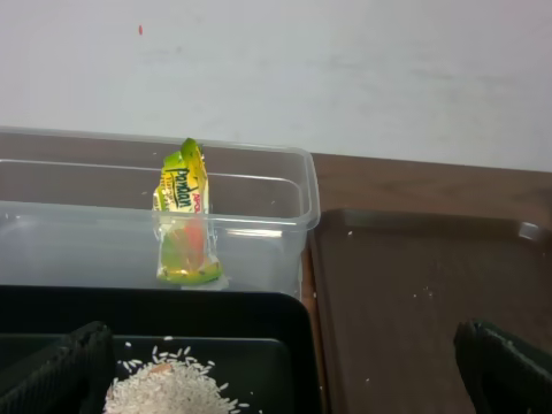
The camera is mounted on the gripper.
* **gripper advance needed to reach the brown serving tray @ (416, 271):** 24cm
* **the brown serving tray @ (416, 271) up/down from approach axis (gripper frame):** Down 15cm
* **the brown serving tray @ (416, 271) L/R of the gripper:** Right
